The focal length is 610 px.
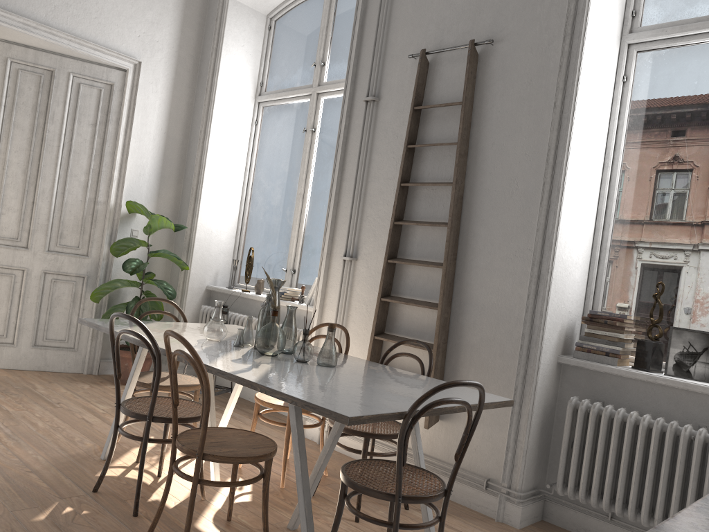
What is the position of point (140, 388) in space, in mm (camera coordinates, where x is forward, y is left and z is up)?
(5383, 1879, -1025)

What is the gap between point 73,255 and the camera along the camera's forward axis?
555 cm

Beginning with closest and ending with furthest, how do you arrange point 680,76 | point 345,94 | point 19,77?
point 680,76 < point 345,94 < point 19,77

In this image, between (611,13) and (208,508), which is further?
(611,13)

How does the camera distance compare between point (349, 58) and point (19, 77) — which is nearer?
point (349, 58)

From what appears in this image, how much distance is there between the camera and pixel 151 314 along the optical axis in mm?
5744

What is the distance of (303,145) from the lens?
5.69m

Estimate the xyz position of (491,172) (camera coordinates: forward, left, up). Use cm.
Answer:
(370, -83, 59)

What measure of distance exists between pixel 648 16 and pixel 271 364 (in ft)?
9.87

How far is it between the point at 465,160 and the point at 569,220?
748 millimetres

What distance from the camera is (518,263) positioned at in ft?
11.6

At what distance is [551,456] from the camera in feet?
11.7

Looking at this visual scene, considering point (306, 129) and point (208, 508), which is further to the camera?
point (306, 129)

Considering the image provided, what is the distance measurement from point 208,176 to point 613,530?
449 centimetres

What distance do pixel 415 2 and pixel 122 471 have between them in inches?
139

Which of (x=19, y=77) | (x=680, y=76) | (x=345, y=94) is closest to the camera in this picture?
(x=680, y=76)

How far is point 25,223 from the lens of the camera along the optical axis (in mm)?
5402

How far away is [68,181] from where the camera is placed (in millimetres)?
5510

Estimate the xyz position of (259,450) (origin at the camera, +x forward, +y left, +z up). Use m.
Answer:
(2.62, 0.40, -0.77)

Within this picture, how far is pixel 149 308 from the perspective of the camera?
19.0ft

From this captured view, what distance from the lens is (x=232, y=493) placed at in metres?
2.89

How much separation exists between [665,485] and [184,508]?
7.66 feet

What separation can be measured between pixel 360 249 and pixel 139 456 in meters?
1.97
